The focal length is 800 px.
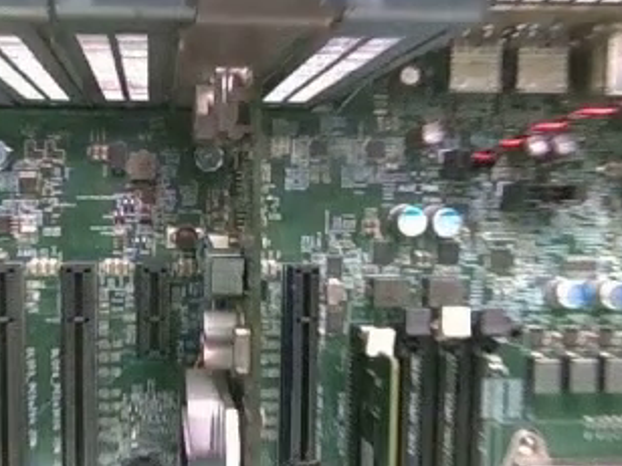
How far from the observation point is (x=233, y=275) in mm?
165

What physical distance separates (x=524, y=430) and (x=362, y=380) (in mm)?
54

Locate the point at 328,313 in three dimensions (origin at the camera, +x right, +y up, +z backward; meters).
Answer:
(0.004, -0.023, -0.226)

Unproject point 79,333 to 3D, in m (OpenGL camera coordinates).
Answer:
(-0.064, -0.028, -0.212)

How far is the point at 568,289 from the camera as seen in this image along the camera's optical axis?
234 millimetres

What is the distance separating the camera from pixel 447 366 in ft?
0.751

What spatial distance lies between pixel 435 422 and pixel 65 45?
153mm

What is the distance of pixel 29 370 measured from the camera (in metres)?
0.211

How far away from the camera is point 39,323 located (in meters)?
0.211

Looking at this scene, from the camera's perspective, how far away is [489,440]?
0.778ft

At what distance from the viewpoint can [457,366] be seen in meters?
0.230

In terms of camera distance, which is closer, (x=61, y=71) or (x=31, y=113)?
(x=61, y=71)

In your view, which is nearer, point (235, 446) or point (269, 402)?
point (235, 446)

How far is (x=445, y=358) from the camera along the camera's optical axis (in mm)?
227

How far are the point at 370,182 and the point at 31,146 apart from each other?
3.71 inches

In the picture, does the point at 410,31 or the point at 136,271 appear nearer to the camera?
the point at 410,31
